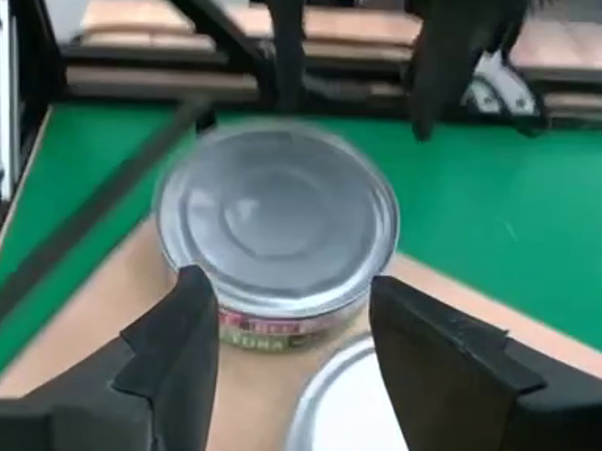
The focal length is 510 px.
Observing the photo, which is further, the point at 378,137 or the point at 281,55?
the point at 378,137

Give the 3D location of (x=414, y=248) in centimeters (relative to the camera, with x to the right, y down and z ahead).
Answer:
(8.4, 1.7, 39.8)

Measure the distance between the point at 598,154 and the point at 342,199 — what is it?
39.1cm

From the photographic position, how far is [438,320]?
0.083 meters

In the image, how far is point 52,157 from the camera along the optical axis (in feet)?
1.378

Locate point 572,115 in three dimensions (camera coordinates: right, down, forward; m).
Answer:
(0.249, -0.102, 0.494)

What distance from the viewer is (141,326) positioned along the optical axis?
0.255 ft

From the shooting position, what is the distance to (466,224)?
16.40 inches

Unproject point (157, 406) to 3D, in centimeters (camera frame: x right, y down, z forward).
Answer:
(-1.8, 2.2, 6.2)

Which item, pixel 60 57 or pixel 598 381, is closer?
pixel 598 381

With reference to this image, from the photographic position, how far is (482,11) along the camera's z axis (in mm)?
198

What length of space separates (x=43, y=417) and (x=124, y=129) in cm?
44.9

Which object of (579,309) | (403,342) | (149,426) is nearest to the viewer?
(149,426)

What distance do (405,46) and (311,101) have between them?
143 millimetres

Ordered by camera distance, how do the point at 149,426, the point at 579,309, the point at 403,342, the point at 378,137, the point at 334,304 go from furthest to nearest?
the point at 378,137, the point at 579,309, the point at 334,304, the point at 403,342, the point at 149,426

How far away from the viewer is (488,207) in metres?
0.430

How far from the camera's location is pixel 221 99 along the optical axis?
455 mm

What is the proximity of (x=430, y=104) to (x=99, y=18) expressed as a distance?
418 mm

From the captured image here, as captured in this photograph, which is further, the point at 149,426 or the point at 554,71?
the point at 554,71

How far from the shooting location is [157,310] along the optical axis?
0.278 ft

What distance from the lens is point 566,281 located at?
0.397 metres

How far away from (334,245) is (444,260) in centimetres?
24.0

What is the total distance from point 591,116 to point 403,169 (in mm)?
195
